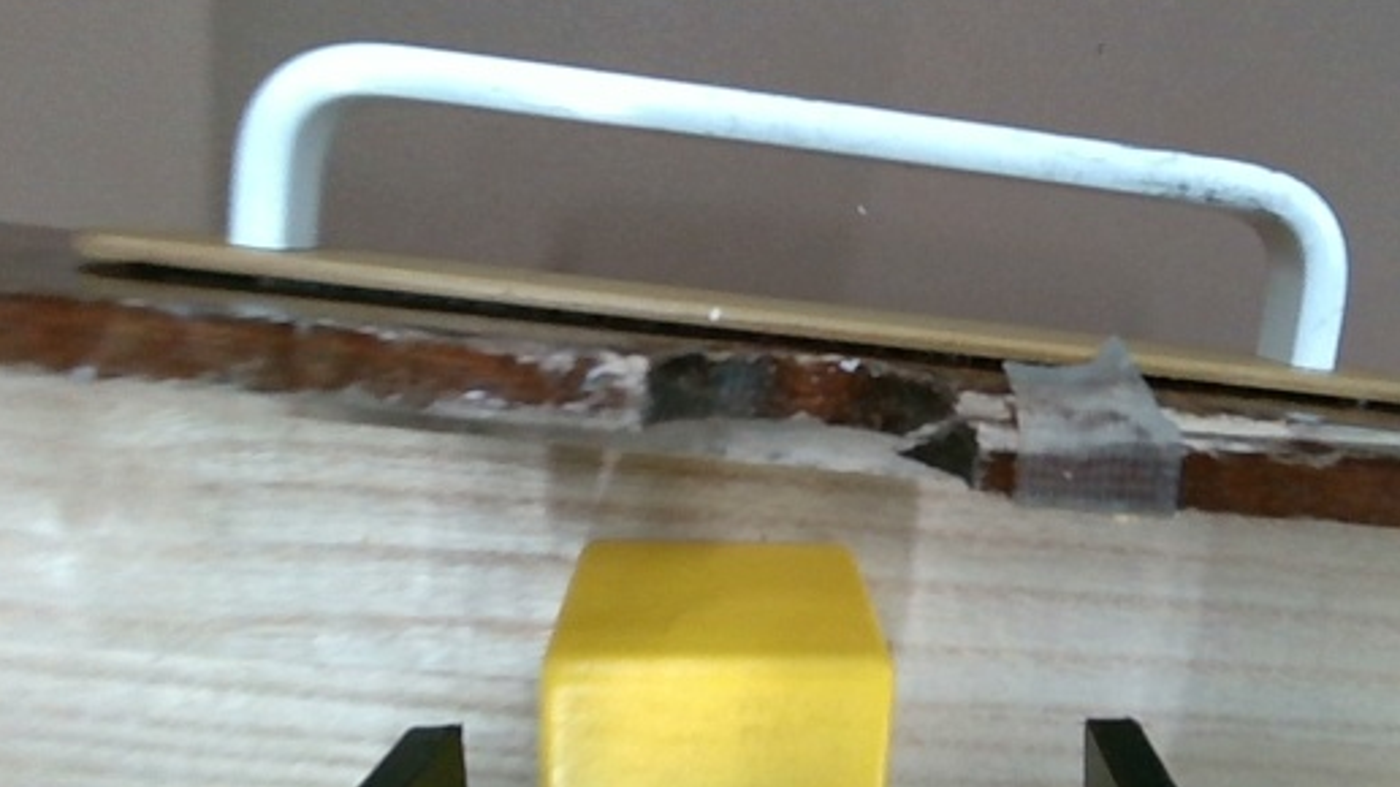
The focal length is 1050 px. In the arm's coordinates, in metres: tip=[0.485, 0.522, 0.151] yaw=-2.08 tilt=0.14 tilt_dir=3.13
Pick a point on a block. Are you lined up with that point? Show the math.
Block: at (714, 785)
Where the gripper would land: (776, 742)
Error right in the image ≈ -0.009 m
Error up in the image ≈ 0.010 m, after correcting for the viewing angle (in raw pixels, the point is below the landing spot)
Image right, in the arm's axes = (cos(yaw), sin(yaw)) = (cos(-2.08), sin(-2.08)) = (-0.487, -0.873)
Image up, in the arm's axes = (-sin(yaw), cos(yaw)) = (0.873, -0.487)
Move = error right * image right + error up * image up = -0.009 * (-0.487, -0.873) + 0.010 * (0.873, -0.487) = (0.013, 0.003) m
Goal = tip + move = (0.485, 0.522) + (0.013, 0.003) = (0.498, 0.525) m
Distance to move = sqrt(0.013^2 + 0.003^2) = 0.013 m
Lined up (within 0.02 m)? 0.013 < 0.02, so yes
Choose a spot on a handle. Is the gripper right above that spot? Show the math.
Handle: at (785, 126)
Where the gripper would land: (776, 742)
Error right in the image ≈ 0.004 m
Error up in the image ≈ 0.094 m
Image right, in the arm's axes = (cos(yaw), sin(yaw)) = (cos(-2.08), sin(-2.08)) = (-0.487, -0.873)
Image up, in the arm's axes = (-sin(yaw), cos(yaw)) = (0.873, -0.487)
Move = error right * image right + error up * image up = 0.004 * (-0.487, -0.873) + 0.094 * (0.873, -0.487) = (0.080, -0.049) m
Goal = tip + move = (0.485, 0.522) + (0.080, -0.049) = (0.565, 0.473) m
Distance to move = sqrt(0.080^2 + (-0.049)^2) = 0.094 m
Lined up (within 0.02 m)? 0.094 >= 0.02, so no
